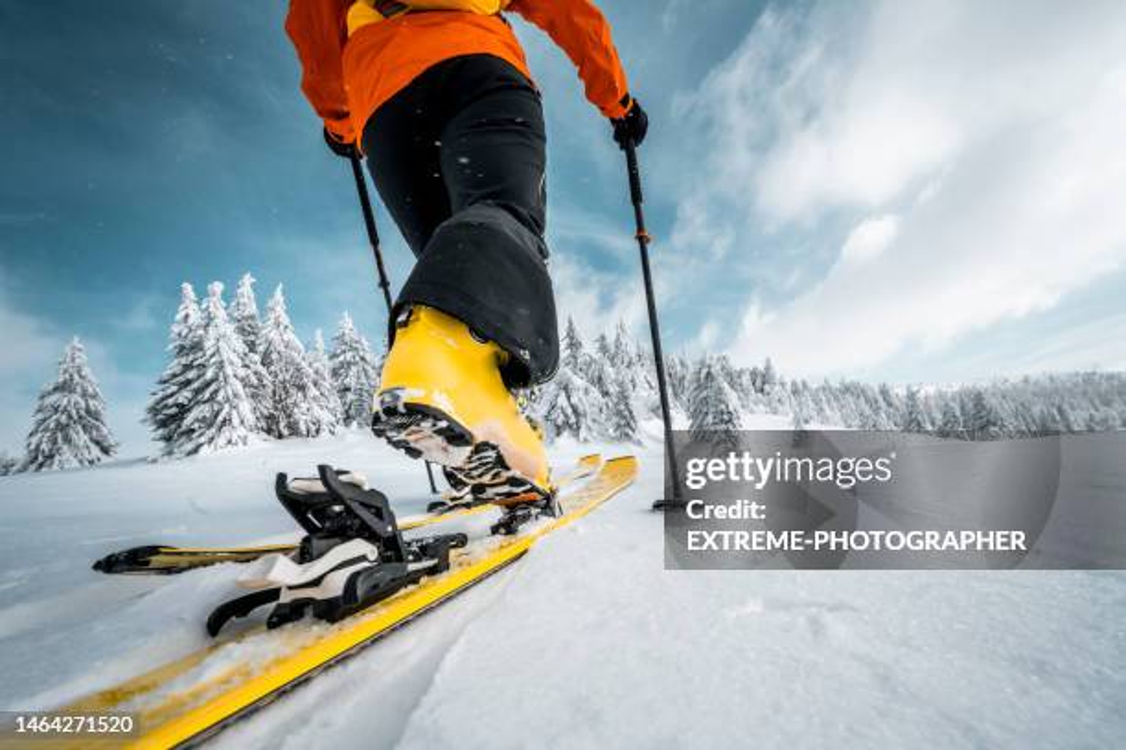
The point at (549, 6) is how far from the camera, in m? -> ~0.981 m
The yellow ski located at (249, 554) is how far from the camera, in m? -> ~1.000 m
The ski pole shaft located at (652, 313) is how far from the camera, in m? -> ~1.510 m
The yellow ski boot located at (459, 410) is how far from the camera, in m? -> ~0.637 m
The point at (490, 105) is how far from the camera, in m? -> ~0.792 m
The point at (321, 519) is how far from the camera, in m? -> ~0.693 m
